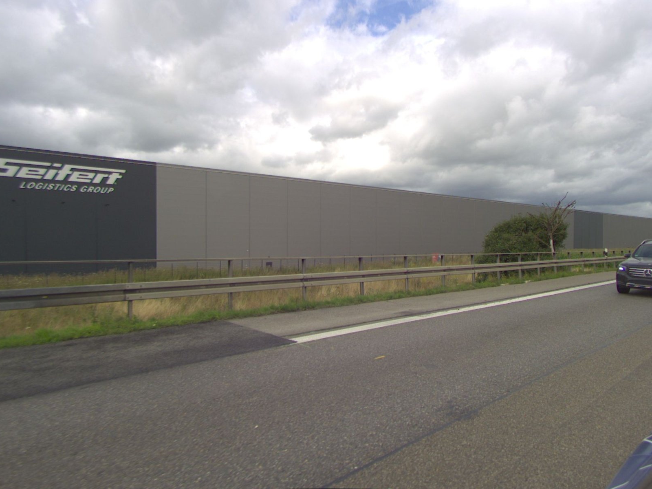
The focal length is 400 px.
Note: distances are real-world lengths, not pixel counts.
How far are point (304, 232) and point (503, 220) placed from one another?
157ft

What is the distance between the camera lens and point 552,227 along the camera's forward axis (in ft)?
86.1

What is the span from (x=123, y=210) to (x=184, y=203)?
8.40 m

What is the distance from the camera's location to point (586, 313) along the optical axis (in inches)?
335

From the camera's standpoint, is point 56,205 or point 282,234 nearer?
point 56,205

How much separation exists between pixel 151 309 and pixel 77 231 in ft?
120

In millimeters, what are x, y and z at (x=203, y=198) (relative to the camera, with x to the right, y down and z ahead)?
(-18719, -6750, 62089)

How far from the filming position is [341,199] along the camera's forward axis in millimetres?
78729

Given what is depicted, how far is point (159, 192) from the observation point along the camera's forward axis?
5821 centimetres

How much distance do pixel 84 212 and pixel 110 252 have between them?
5.76 meters

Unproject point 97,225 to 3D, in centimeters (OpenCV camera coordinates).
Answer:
(-3004, -242, 5359)

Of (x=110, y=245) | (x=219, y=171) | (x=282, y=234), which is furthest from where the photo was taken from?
(x=282, y=234)

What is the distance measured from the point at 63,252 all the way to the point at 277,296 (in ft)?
123

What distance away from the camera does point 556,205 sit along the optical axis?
26.3 metres

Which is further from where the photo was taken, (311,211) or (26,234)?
(311,211)

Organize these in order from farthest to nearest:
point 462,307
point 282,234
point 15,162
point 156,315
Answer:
point 282,234, point 15,162, point 156,315, point 462,307

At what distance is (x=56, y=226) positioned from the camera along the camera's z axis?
50.8m

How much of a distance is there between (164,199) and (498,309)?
5718 centimetres

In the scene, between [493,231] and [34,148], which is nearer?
[493,231]

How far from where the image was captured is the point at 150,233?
57.5 metres

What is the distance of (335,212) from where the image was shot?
256 feet

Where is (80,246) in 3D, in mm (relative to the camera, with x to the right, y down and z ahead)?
(-31533, 208, 52471)

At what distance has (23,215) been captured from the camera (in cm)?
4880
